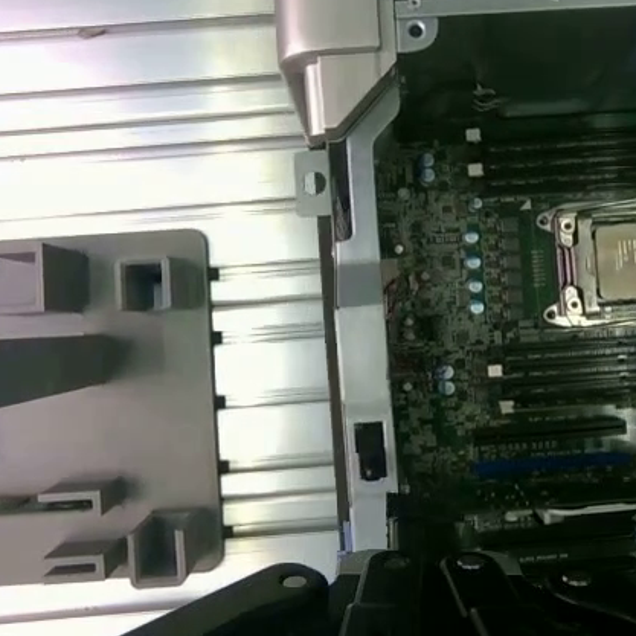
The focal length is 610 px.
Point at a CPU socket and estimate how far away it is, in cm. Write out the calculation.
Position in the image: (624, 252)
Edge pixels: (621, 202), (629, 324)
Size in the image = √((629 - 621)² + (324 - 202)²) = 122 px
Actual size ≈ 7.2 cm
Depth = focal length × actual size / size in the image = 610 × 7.2 / 122 = 36.0 cm
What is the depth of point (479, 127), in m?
0.359
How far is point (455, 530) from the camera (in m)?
0.144
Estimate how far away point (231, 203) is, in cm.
37.6
